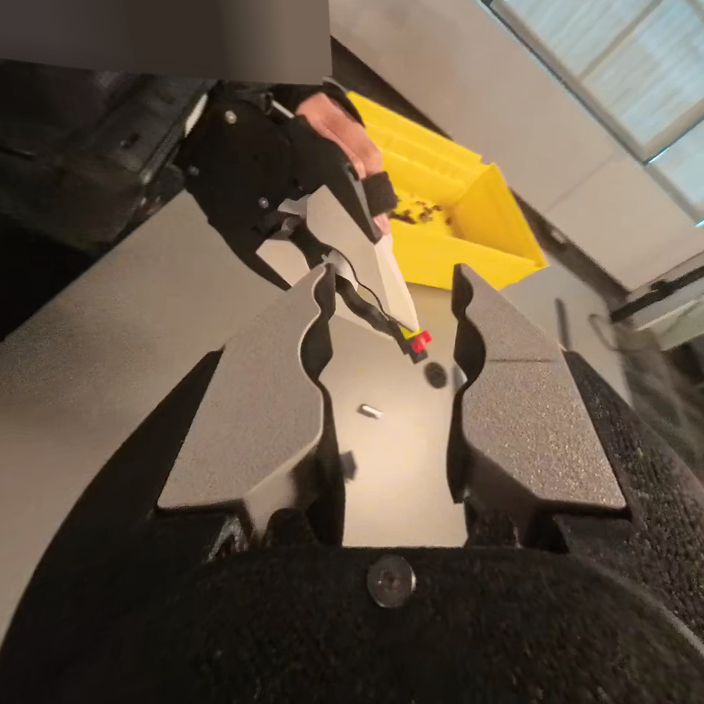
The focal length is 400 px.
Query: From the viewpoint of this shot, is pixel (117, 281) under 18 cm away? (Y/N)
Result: N
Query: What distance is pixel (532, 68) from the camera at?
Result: I'd estimate 221.2 cm.
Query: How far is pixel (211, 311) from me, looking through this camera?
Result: That's 35.7 cm.
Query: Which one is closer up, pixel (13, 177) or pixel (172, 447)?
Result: The closer one is pixel (172, 447).
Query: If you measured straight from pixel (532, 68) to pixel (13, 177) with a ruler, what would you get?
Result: roughly 289.0 cm
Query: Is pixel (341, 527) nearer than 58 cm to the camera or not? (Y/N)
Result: Y
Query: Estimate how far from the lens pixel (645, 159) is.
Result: It's 246.2 cm away.
